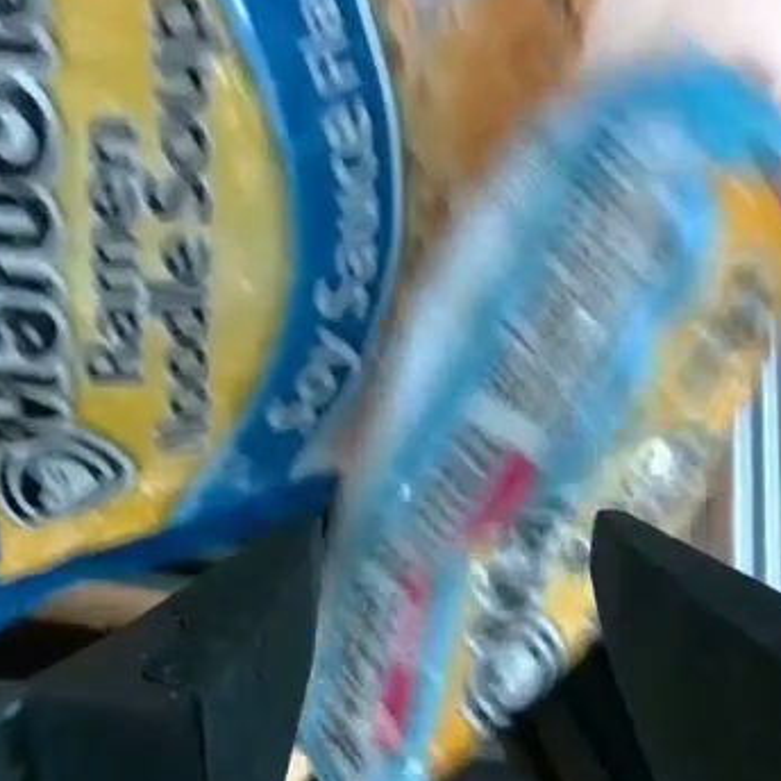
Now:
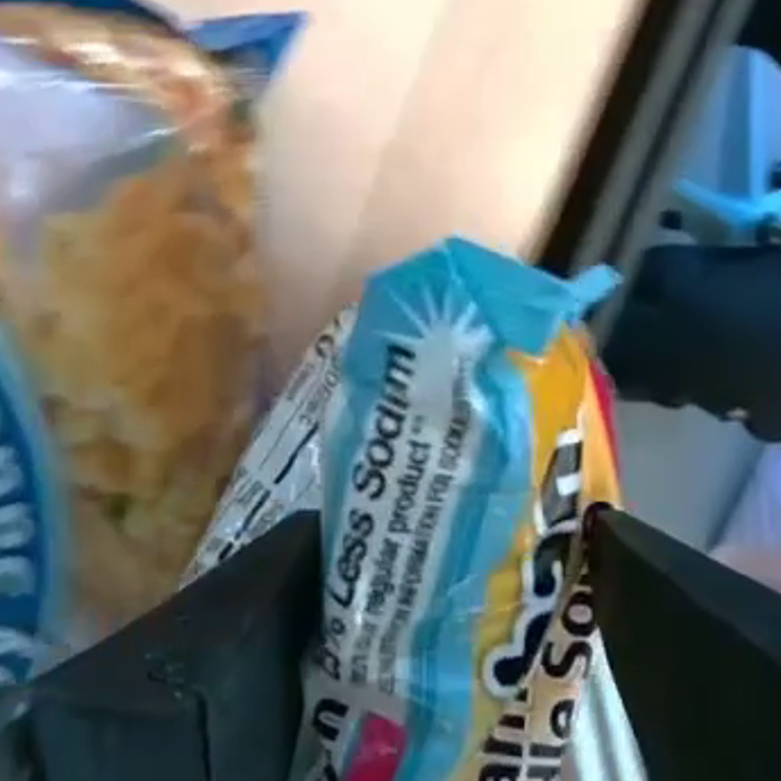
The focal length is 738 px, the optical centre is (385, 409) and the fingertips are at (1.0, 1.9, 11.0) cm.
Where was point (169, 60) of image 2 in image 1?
out of view
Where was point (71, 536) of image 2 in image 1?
[395, 280]
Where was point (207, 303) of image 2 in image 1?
[525, 87]
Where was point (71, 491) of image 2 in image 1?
[404, 241]
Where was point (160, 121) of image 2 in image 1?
out of view
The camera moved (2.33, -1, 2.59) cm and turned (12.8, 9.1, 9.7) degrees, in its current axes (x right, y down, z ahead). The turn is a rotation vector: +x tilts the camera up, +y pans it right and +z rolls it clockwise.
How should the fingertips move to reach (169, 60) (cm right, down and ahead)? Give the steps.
Same point in image 1: out of view, so can't triangulate
Estimated depth: about 9.5 cm
Right of the camera = (x - centre x) * depth / focal length = (169 - 385) * 9.5 / 738 = -2.8 cm
Down from the camera = (y - centre y) * depth / focal length = (60 - 409) * 9.5 / 738 = -4.5 cm
From the fingertips = (right, down, depth) - fingertips = (-2.8, -4.5, 9.5) - (1.0, 1.9, 11.0) = (-3.8, -6.4, -1.5) cm
Would the fingertips close on that exact spot? no
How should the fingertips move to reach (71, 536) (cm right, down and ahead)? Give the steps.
Same point in image 1: (395, 280)
Lens distortion: small
With the camera's turn undone = (395, 280) rotated by (-12.8, -9.1, -9.7) degrees = (270, 455)
Parallax in x = 270 - 71 = 199 px
Pixels from centre = 270 - 385 = -115 px
Depth = (focal length * move right - pixels from centre * move ahead) / parallax = (738 * 2.33 - (-115) * 2.59) / 199 = (1719.54 - (-297.85)) / 199 = 2017.39 / 199 = 10.1 cm
Right of the camera = (x - centre x) * depth / focal length = (71 - 385) * 10.1 / 738 = -4.3 cm
Down from the camera = (y - centre y) * depth / focal length = (536 - 409) * 10.1 / 738 = 1.7 cm
From the fingertips = (right, down, depth) - fingertips = (-4.3, 1.7, 10.1) - (1.0, 1.9, 11.0) = (-5.3, -0.2, -0.9) cm
Would the fingertips close on that exact spot? no
